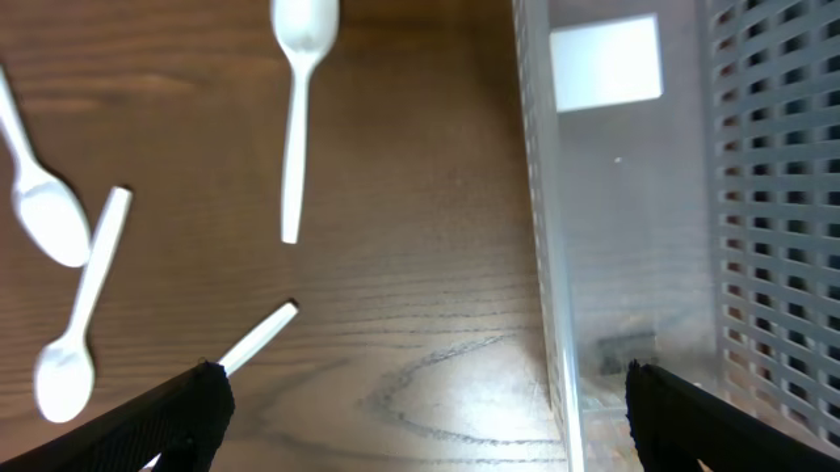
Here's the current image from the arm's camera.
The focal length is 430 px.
[request] With respect to the white handle at pixel (295,123), is the white plastic spoon at pixel (62,366) on the right or the left as seen in the photo?
[reply] left
[request] In the image, to move the white handle at pixel (295,123) to the white plastic spoon at pixel (62,366), is the direction down or up?
[reply] down
